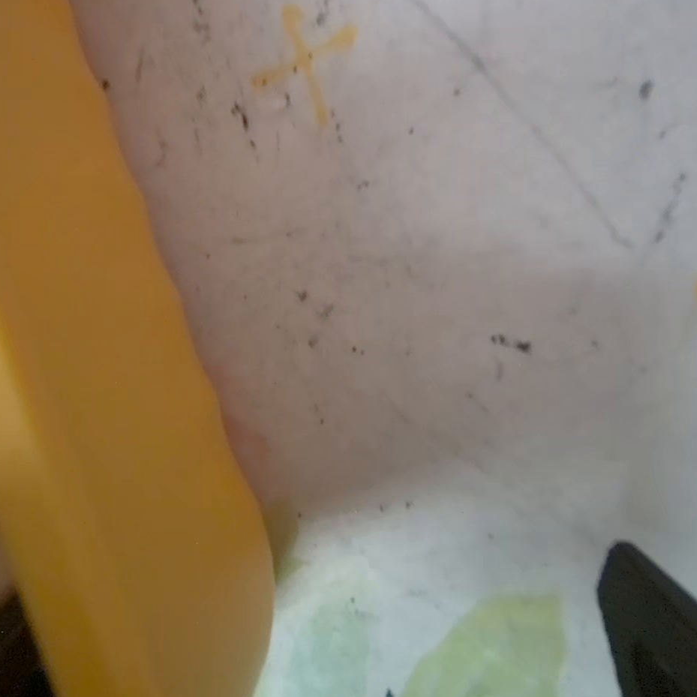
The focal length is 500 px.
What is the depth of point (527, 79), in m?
0.106
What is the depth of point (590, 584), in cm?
11.1
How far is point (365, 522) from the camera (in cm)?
12.1
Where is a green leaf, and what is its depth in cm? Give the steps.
Position in the image: (493, 666)
Edge pixels: (428, 653), (564, 653)
Size in the image = 564 - 428 = 136 px
Physical size ≈ 3.1 cm
Depth = focal length · physical size / size in the image = 500 · 3.1 / 136 = 11.4 cm
